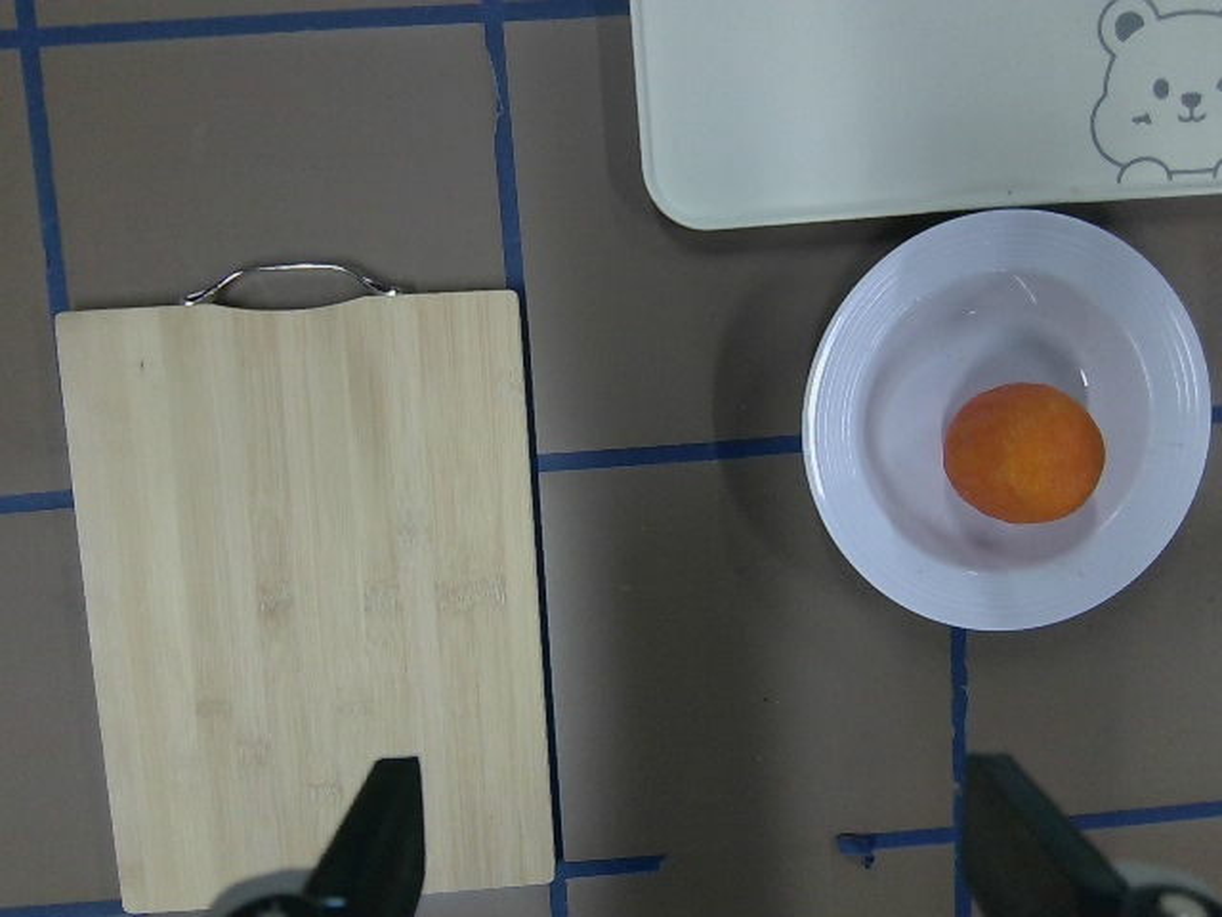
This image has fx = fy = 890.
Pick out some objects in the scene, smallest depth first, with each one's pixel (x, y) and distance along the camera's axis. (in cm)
1. orange fruit: [1022, 451], 43.4 cm
2. white tray: [755, 111], 47.5 cm
3. wooden cutting board: [306, 539], 47.6 cm
4. white bowl: [974, 302], 47.8 cm

